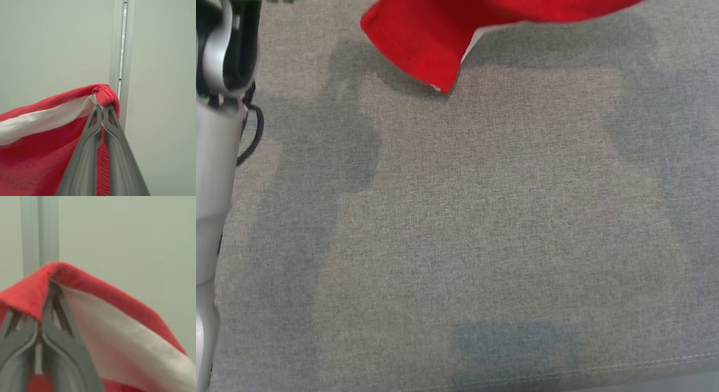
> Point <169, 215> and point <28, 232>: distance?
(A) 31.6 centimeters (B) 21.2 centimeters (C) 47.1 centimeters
(A) 31.6 centimeters
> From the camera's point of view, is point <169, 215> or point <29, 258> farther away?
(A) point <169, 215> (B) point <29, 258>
(A) point <169, 215>
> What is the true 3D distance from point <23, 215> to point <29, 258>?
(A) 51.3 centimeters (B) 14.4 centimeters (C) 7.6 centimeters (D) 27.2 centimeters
(C) 7.6 centimeters
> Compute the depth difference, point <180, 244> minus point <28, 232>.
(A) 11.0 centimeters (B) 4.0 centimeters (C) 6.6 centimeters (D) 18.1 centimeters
(D) 18.1 centimeters
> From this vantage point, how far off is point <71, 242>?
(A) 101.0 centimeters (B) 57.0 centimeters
(B) 57.0 centimeters
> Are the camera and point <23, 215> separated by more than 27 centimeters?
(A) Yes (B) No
(A) Yes
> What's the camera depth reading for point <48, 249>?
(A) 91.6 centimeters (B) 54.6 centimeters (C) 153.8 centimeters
(B) 54.6 centimeters
